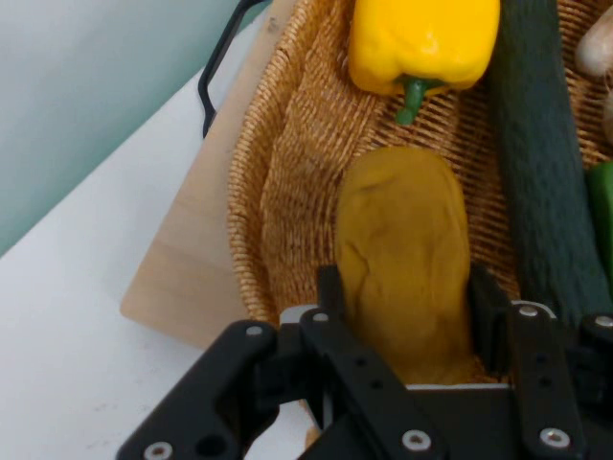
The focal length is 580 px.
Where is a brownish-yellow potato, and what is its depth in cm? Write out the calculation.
Pixel: (402, 251)
Opposite edges: (340, 273), (469, 260)
Apparent size = √((469 − 340)² + (273 − 260)²) = 130 px
Real size ≈ 4.0 cm
Distance = focal length × real size ÷ apparent size = 580 × 4.0 ÷ 130 = 17.8 cm
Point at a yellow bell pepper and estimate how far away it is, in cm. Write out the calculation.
Pixel: (421, 39)
Opposite edges: (349, 62), (488, 62)
Apparent size = 488 − 349 = 139 px
Real size ≈ 6.9 cm
Distance = focal length × real size ÷ apparent size = 580 × 6.9 ÷ 139 = 28.8 cm
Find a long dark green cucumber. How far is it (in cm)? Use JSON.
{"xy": [541, 154], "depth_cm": 26.7}
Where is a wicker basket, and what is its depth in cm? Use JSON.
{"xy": [279, 183], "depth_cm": 29.1}
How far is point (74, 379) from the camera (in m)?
0.32
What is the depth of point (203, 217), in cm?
33.8
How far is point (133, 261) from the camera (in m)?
0.34
